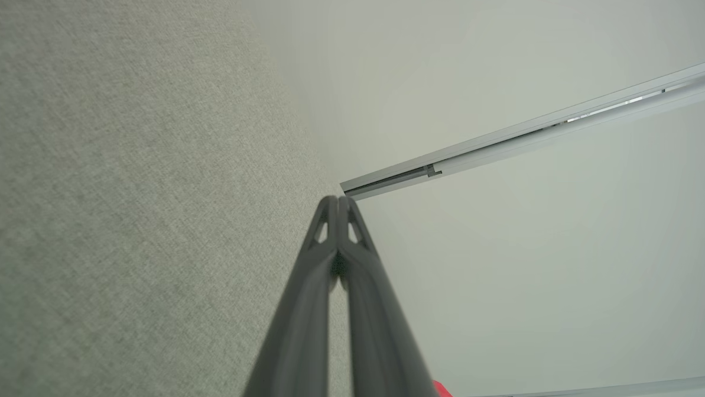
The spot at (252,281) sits 21 cm from the camera.
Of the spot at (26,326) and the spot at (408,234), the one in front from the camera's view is the spot at (26,326).
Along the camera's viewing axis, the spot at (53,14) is 13 cm out.
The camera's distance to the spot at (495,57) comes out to 58 cm.
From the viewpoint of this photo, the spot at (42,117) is 12 cm away.
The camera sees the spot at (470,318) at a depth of 96 cm.
